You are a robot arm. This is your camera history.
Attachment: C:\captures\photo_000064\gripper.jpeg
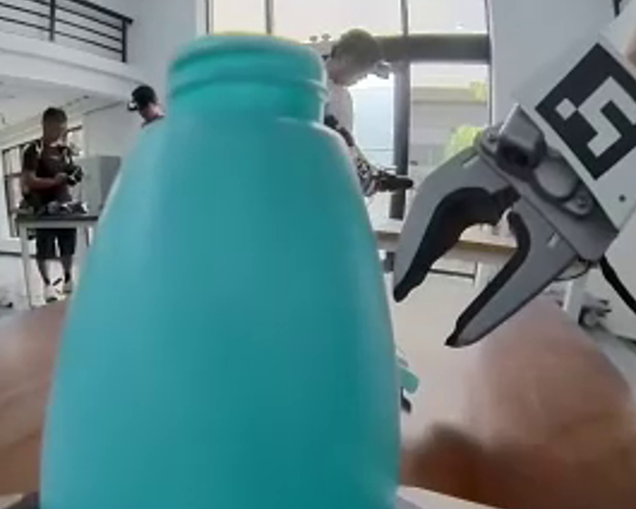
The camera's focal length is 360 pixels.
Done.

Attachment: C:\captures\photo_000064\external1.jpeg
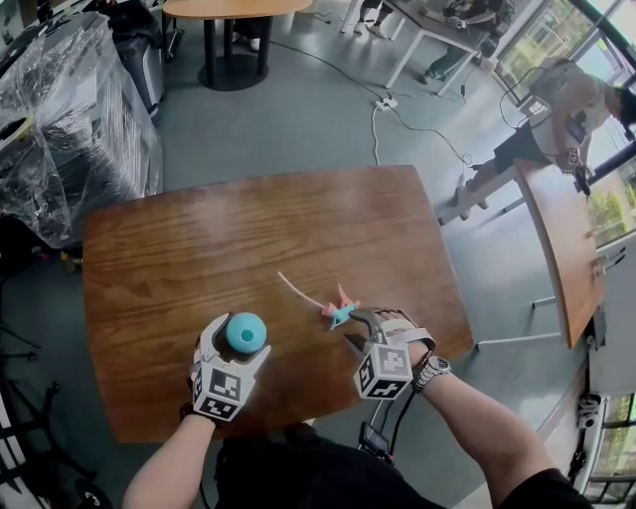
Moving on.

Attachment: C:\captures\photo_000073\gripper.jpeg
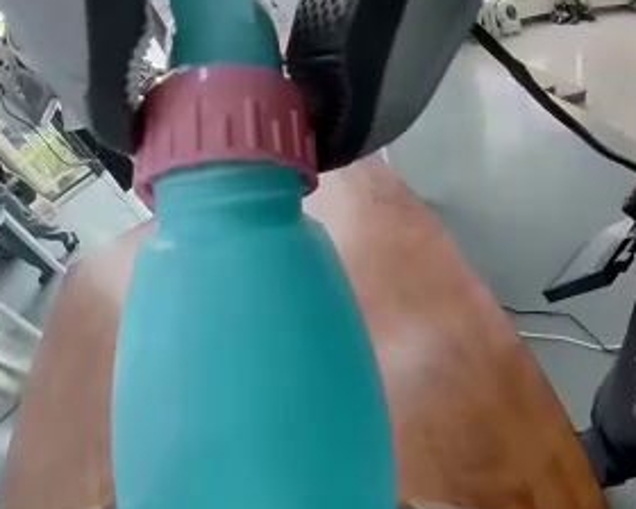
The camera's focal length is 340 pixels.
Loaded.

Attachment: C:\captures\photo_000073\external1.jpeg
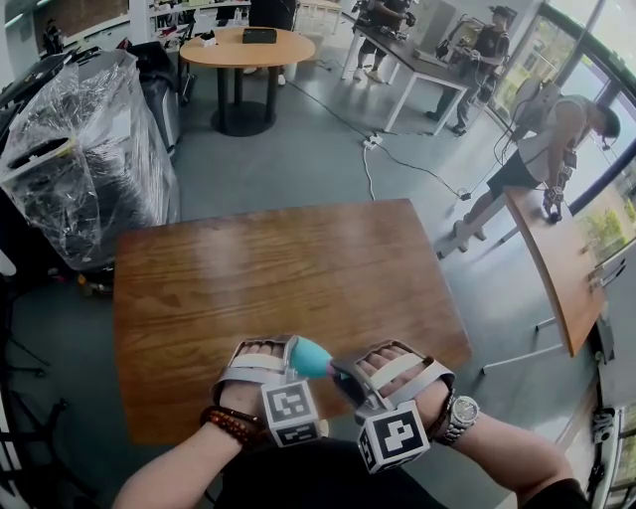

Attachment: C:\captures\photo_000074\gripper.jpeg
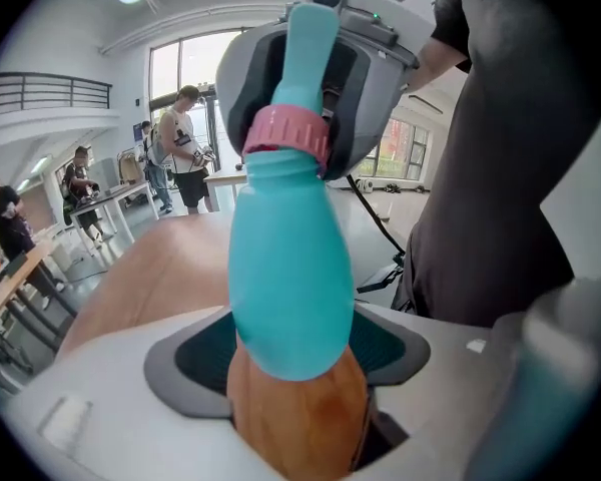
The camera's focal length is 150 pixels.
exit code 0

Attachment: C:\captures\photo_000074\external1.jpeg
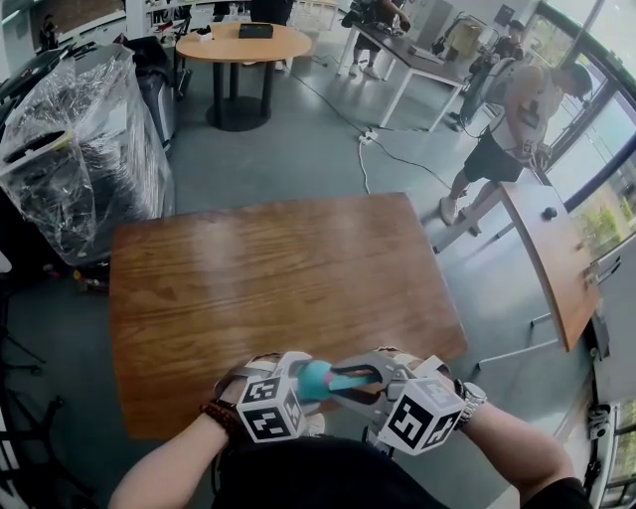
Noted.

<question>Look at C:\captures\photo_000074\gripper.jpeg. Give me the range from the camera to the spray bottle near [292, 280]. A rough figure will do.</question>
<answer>76 millimeters.</answer>
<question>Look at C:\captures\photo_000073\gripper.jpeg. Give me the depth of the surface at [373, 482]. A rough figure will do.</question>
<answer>78 millimeters.</answer>
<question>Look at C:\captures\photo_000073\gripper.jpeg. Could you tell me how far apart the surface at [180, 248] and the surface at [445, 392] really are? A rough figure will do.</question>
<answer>222 millimeters.</answer>
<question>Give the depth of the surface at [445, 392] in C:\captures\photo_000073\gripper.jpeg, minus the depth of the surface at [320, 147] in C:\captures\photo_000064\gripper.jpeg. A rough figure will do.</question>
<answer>146 millimeters.</answer>
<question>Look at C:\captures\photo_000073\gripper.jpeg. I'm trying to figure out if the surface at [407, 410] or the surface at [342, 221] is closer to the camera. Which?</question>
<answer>The surface at [407, 410].</answer>
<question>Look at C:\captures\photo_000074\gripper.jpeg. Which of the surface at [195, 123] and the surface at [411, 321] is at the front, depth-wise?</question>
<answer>The surface at [411, 321].</answer>
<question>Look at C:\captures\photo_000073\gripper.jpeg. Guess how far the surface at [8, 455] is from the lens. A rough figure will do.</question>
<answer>292 millimeters.</answer>
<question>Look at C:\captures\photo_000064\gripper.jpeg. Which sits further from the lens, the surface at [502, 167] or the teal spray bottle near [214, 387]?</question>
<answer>The surface at [502, 167].</answer>
